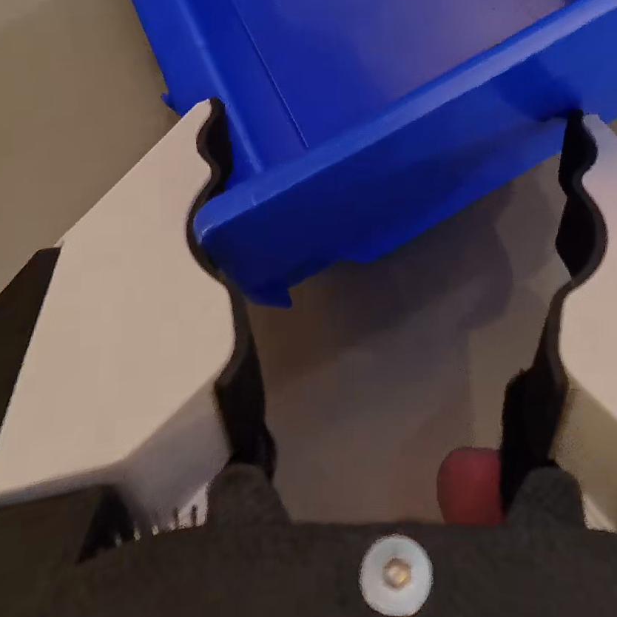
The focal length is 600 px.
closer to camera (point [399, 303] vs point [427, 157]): Point [427, 157]
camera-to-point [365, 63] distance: 0.185 m
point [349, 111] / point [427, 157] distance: 0.083 m
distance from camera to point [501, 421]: 0.168 m
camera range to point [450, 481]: 0.170 m
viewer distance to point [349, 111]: 0.185 m
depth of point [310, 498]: 0.184 m
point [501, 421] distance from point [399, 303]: 0.043 m
